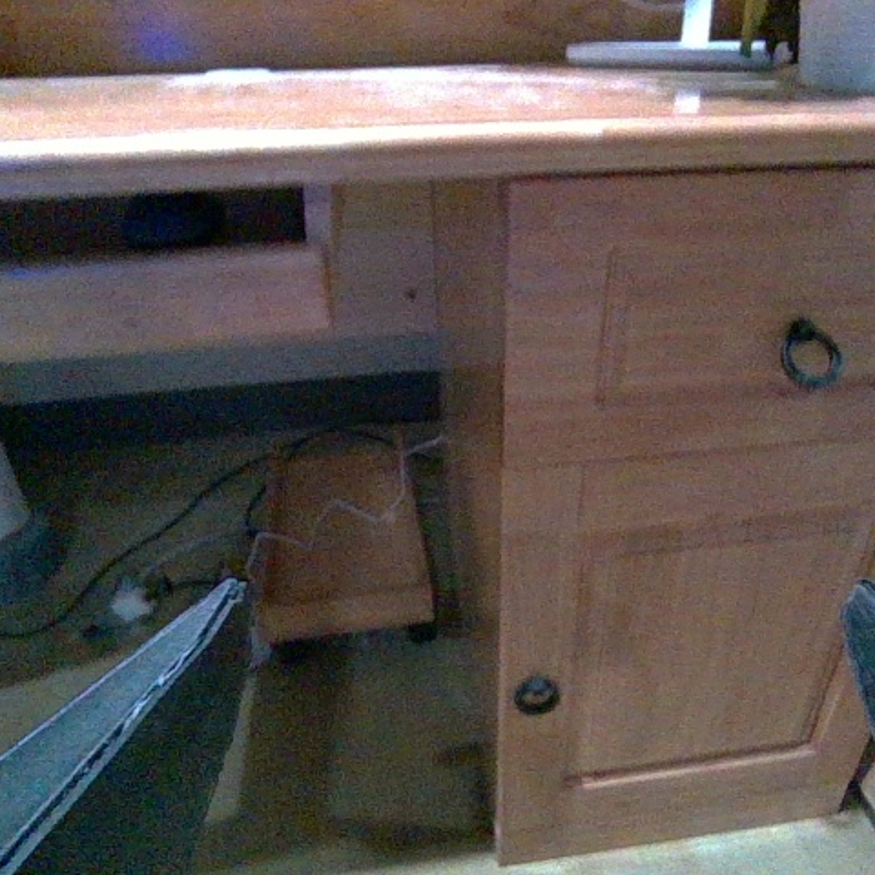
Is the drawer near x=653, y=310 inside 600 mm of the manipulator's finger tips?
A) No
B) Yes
B) Yes
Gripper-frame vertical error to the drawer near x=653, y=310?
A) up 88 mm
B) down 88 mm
B) down 88 mm
